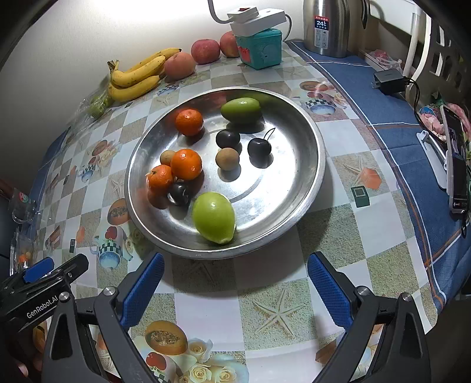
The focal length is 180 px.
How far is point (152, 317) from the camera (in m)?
0.15
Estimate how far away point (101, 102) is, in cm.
34.7
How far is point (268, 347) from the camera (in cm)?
12.4
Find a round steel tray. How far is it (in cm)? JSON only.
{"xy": [311, 188], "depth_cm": 15.0}
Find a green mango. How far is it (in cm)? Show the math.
Pixel: (214, 217)
Edges: (212, 192), (214, 242)
Apparent size = sqrt((214 - 212)^2 + (242 - 192)^2) = 50 px
Real size ≈ 4.4 cm
Distance from the camera = focal length * real size / apparent size = 180 * 4.4 / 50 = 15.8 cm
